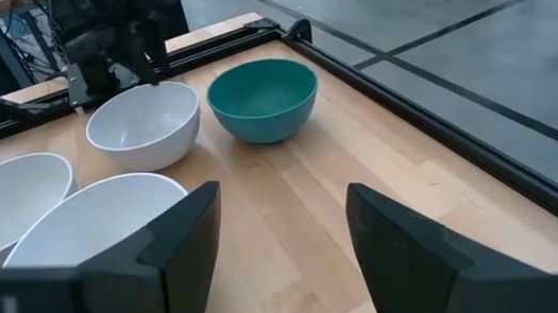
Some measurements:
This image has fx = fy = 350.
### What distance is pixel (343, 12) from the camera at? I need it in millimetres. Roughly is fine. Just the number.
3188

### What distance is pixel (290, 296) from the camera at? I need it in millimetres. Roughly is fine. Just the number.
316

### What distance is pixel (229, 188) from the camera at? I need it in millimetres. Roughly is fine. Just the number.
422

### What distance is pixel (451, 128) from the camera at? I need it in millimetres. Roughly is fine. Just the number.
440

